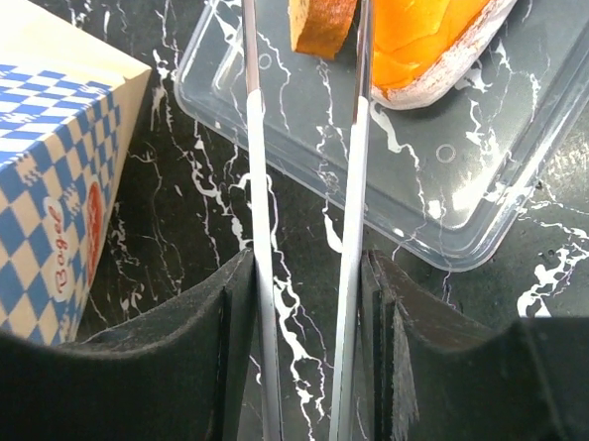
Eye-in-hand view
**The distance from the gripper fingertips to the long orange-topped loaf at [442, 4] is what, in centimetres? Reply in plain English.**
From the end effector fingertips to the long orange-topped loaf at [442, 4] it is 14.1 cm.

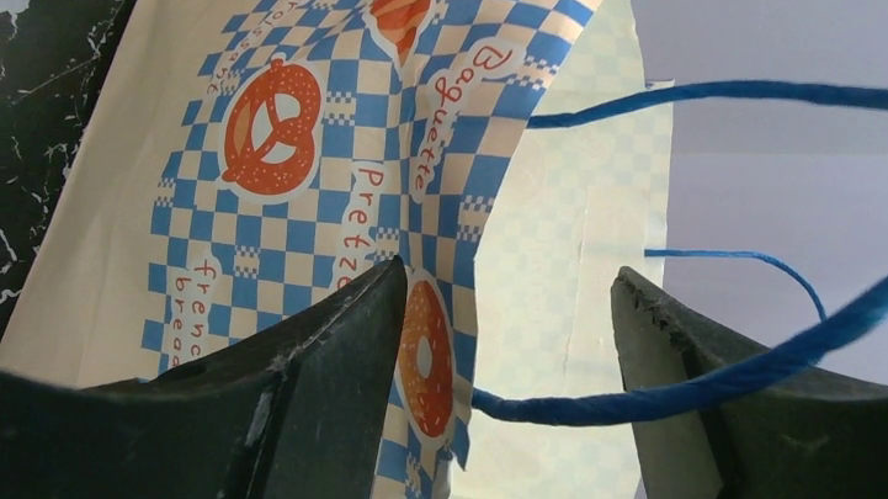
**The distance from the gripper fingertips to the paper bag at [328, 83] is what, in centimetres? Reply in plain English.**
From the end effector fingertips to the paper bag at [328, 83] it is 10.0 cm.

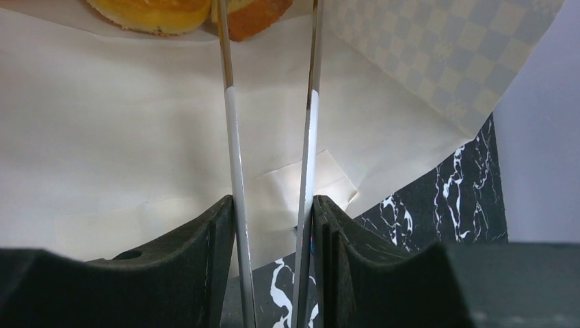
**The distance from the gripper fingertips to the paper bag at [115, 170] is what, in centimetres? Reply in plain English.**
From the end effector fingertips to the paper bag it is 14.5 cm.

